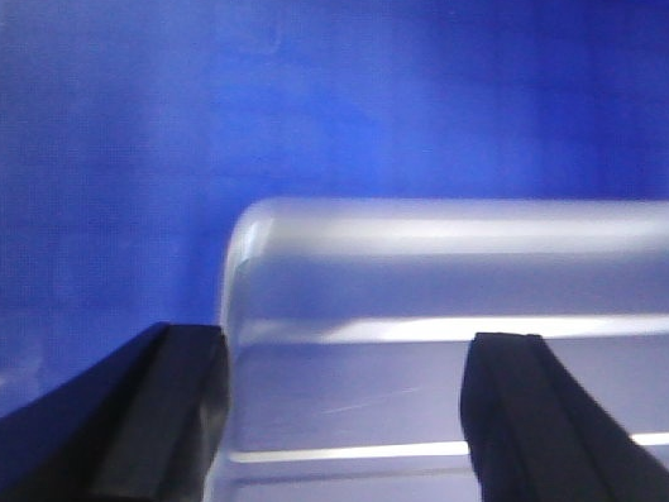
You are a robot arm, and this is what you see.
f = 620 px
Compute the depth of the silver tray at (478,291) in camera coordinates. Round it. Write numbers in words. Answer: thirty centimetres
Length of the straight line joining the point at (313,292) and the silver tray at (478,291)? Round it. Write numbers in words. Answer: eight centimetres
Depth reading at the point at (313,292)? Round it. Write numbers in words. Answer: twenty-eight centimetres
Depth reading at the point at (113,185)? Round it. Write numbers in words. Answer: twenty-seven centimetres
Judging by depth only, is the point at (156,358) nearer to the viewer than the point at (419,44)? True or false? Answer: true
